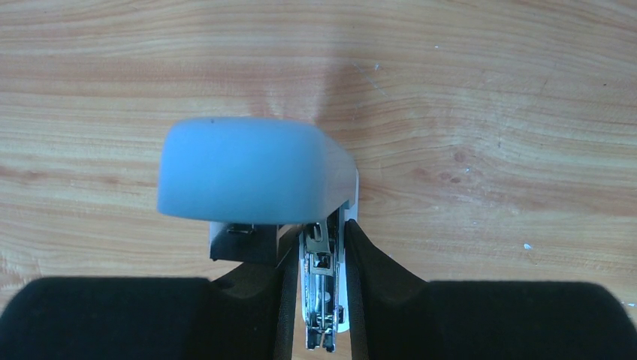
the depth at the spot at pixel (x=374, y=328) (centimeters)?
6.7 cm
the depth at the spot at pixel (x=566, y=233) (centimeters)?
15.3 cm
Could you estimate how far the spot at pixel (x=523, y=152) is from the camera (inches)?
5.6 in
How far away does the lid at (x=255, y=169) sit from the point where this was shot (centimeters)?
6.8 cm
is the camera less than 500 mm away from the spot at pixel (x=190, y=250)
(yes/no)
yes
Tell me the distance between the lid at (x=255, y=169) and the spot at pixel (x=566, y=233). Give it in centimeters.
15.8 cm
